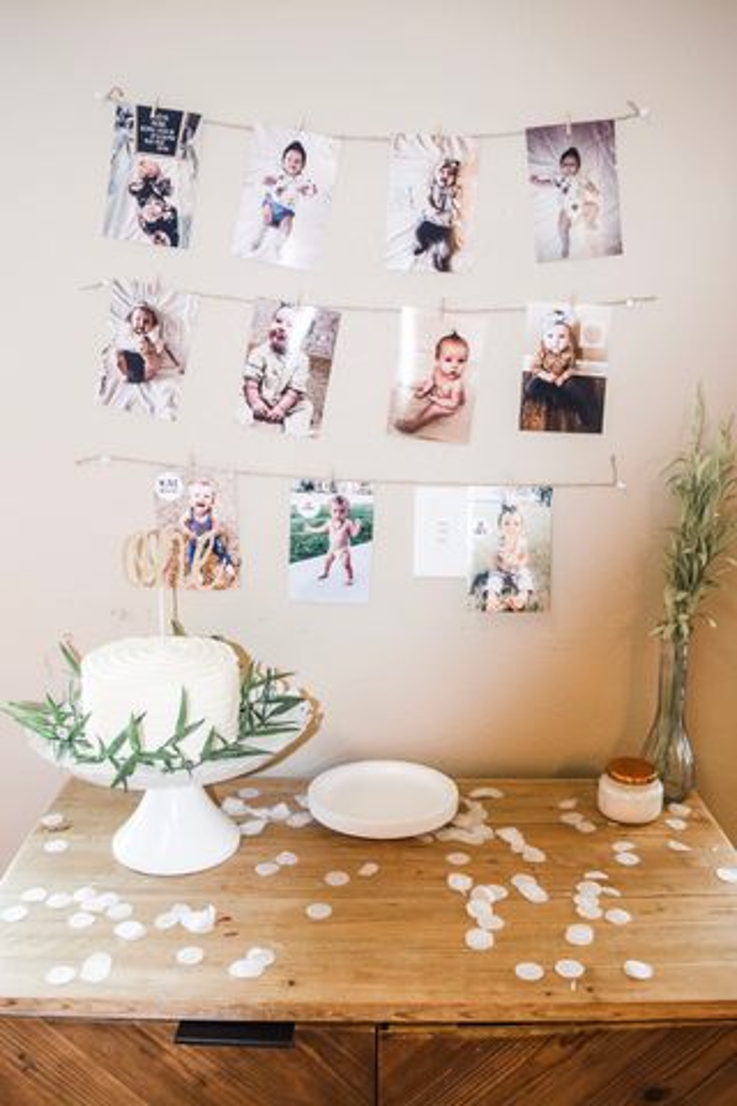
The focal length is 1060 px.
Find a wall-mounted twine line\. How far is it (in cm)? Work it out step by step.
Pixel: (390, 312)
Opposite edges: (81, 289), (648, 302)
Span in the image = sqrt((648 - 81)**2 + (302 - 289)**2) = 567 px
Actual span ~ 69.1 cm
Distance from the camera = focal length * actual span / span in the image = 1060 * 69.1 / 567 = 129.2 cm
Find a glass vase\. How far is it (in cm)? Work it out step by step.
Pixel: (671, 724)
Opposite edges: (671, 639), (671, 800)
Span in the image = 800 - 639 = 161 px
Actual span ~ 19.7 cm
Distance from the camera = focal length * actual span / span in the image = 1060 * 19.7 / 161 = 129.7 cm
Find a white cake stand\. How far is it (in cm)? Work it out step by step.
Pixel: (180, 805)
Opposite edges: (114, 837), (305, 729)
Span in the image = sqrt((305 - 114)**2 + (837 - 729)**2) = 219 px
Actual span ~ 24.2 cm
Distance from the camera = focal length * actual span / span in the image = 1060 * 24.2 / 219 = 117.1 cm
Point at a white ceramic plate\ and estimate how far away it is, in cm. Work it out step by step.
Pixel: (383, 798)
Opposite edges: (309, 798), (457, 800)
Span in the image = sqrt((457 - 309)**2 + (800 - 798)**2) = 148 px
Actual span ~ 17.9 cm
Distance from the camera = focal length * actual span / span in the image = 1060 * 17.9 / 148 = 128.2 cm
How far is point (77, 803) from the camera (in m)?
1.280
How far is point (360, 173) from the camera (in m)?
1.265
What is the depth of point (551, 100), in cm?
125.7
